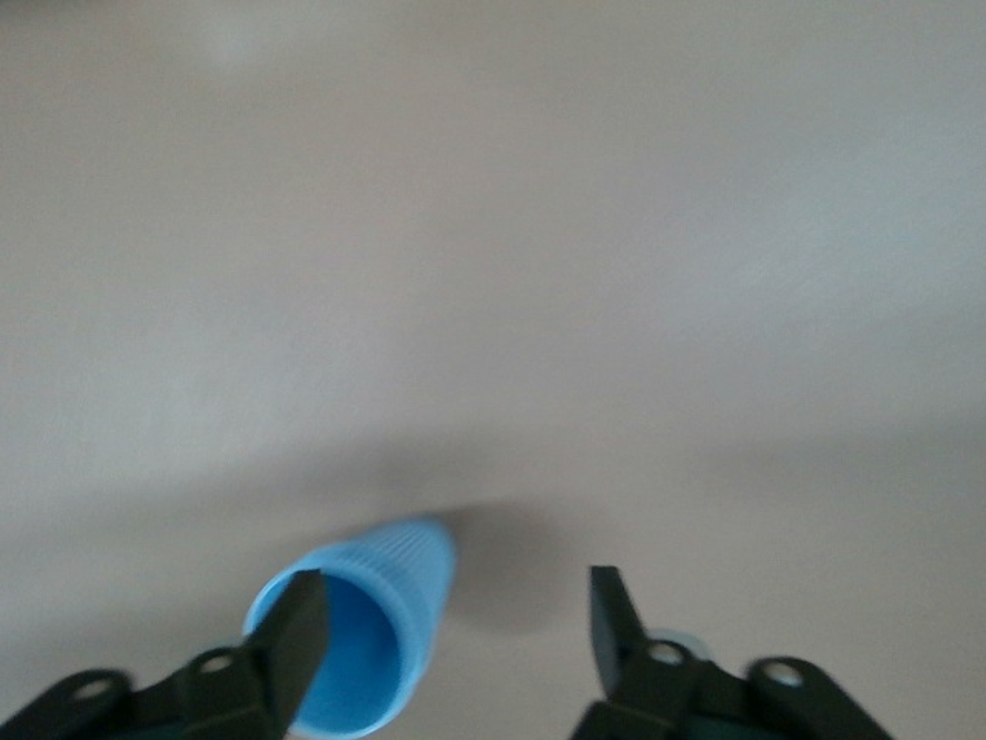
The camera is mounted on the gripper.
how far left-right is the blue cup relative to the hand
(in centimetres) The horizontal offset in the image from the tool tip to the blue cup is 3.4 centimeters left.
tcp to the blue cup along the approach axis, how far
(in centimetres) Only counting the approach direction, the blue cup is forward of the fingertip plane by 8.4 centimeters.
